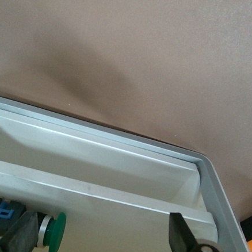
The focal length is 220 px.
Image up/down needed from the tool axis for the green-capped button at (53,232): Down.
the green-capped button at (53,232) left-right offset from the gripper axis: 4.6 centimeters left.
range to the white tray drawer at (105,195) from gripper tips: 3.0 centimeters.
